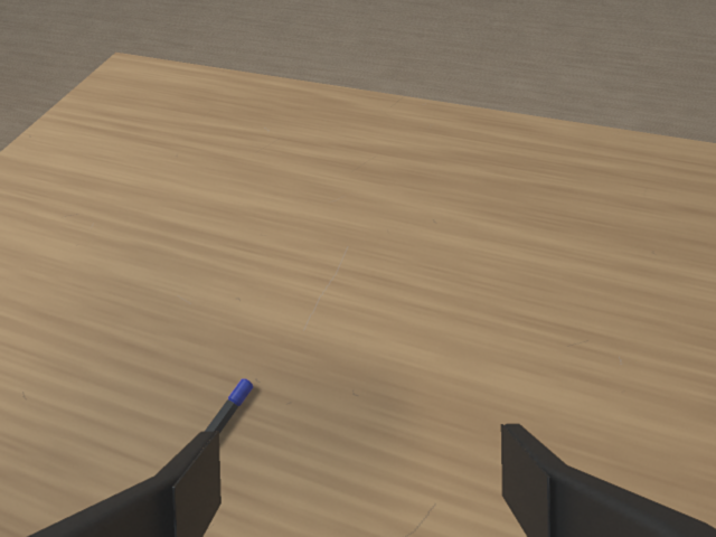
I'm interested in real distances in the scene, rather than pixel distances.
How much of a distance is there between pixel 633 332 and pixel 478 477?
111 mm

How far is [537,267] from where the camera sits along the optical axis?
26.1 cm

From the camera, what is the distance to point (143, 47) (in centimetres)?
222.9

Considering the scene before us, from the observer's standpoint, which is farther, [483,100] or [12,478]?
[483,100]

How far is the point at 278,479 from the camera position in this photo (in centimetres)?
20.2

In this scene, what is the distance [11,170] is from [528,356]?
1.197 feet

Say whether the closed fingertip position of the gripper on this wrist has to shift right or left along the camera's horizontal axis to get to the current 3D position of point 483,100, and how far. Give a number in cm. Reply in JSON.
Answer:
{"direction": "right", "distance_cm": 50.0}

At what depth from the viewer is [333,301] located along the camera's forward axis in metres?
0.255

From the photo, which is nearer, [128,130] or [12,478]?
[12,478]

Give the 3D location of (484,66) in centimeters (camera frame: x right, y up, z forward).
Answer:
(54.4, 86.5, 199.7)

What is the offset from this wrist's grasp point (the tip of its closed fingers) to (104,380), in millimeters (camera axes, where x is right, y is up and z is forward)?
(-128, 3, 91)

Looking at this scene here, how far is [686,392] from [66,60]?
2696mm

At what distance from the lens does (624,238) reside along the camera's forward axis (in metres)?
0.271

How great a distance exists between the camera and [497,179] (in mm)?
304

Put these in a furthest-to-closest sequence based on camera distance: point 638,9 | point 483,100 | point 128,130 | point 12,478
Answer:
point 638,9 → point 483,100 → point 128,130 → point 12,478

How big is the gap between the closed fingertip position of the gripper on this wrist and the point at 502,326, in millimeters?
127

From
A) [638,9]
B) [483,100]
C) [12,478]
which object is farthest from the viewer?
[638,9]

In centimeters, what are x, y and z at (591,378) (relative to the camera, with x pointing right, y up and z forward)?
(11.1, -5.2, 22.2)

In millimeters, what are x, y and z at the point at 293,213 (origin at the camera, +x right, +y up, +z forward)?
(-41, 35, 295)

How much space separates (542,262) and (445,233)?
2.23 inches

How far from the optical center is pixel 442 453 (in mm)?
205

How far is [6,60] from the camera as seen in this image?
2.215 m

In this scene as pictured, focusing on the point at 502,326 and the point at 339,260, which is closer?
the point at 502,326

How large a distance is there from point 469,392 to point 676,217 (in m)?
0.173

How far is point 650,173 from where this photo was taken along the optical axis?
301 millimetres

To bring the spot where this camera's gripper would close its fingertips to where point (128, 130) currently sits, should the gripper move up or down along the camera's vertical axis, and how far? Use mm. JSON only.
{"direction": "up", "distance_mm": 165}

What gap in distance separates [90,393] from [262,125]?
21.5 cm
